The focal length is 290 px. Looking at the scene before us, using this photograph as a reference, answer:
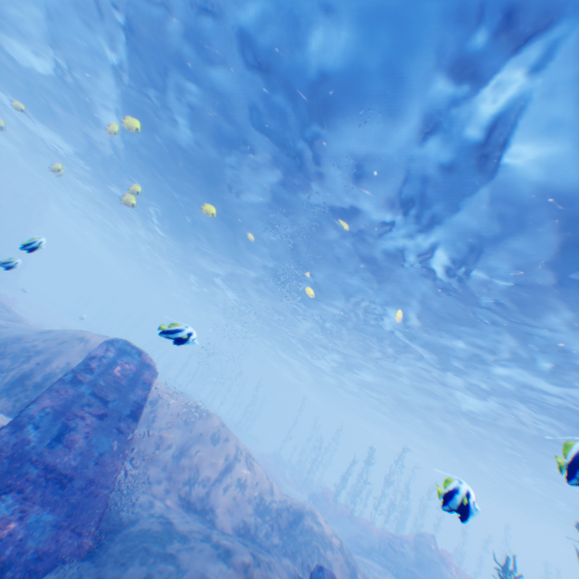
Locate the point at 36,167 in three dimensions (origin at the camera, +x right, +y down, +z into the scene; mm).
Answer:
(-29806, -14343, 34125)

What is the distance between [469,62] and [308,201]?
24.2ft

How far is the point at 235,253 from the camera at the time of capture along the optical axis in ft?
74.3

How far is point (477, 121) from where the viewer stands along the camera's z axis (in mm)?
7184

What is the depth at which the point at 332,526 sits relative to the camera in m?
20.3

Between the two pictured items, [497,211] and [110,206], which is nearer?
[497,211]

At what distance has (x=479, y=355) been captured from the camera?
15.8m

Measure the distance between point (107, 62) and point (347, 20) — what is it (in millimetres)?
11580

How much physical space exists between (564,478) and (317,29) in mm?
35319

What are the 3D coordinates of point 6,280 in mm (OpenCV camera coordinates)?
(-33264, -1118, 34062)

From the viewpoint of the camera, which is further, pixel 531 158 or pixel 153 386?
pixel 153 386

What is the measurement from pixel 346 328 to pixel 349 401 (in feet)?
99.2

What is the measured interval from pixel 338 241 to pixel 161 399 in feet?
33.2

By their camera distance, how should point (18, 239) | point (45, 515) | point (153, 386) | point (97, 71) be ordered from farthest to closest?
point (18, 239) > point (97, 71) > point (153, 386) > point (45, 515)

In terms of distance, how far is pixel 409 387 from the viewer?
2631 centimetres

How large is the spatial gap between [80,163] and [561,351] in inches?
1369

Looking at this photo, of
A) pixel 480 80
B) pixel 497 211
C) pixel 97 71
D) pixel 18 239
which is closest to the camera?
pixel 480 80

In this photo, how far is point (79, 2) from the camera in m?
10.8

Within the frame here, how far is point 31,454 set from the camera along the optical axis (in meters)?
5.48

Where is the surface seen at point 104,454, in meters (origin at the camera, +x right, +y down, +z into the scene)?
(-4.02, 3.58, 6.29)

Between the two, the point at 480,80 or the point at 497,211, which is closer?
the point at 480,80

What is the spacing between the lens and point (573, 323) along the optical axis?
1062cm

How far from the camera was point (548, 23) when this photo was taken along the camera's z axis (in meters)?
5.36
